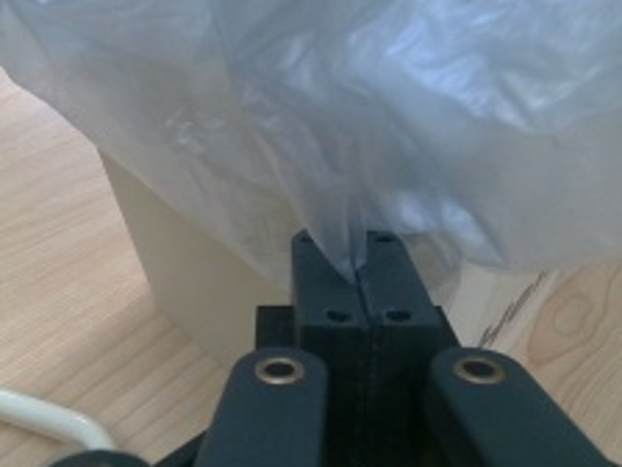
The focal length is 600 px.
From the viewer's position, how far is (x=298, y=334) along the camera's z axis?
3.23 inches

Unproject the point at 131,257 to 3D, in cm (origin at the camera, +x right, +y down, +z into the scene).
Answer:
(-8.5, 1.1, 28.1)

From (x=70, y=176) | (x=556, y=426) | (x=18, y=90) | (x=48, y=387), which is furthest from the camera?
(x=18, y=90)

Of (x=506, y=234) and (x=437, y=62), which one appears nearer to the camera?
(x=437, y=62)

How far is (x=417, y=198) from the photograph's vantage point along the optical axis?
0.102m

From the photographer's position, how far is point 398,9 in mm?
87

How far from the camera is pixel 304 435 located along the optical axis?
61 mm

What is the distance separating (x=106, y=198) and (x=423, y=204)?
24.2cm

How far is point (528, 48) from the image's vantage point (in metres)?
0.089

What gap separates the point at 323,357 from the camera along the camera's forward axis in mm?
81

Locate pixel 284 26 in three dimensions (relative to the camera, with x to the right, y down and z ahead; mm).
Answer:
(-4, -30, 87)

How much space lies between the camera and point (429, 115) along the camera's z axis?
3.61 inches

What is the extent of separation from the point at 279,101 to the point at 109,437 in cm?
15.7

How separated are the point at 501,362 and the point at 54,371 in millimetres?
209

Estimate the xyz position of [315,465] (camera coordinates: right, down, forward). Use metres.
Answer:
(0.000, 0.022, 0.057)

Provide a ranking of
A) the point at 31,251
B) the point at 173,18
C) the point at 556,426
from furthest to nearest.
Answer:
the point at 31,251
the point at 173,18
the point at 556,426

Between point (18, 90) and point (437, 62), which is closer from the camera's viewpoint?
point (437, 62)

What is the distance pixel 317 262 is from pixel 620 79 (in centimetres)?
5.3

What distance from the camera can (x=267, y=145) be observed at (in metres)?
0.095

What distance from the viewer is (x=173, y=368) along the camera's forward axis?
0.239 m

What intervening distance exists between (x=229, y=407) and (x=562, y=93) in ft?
0.216

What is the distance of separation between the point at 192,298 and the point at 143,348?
0.152 feet

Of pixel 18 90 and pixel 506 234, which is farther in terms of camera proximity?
pixel 18 90
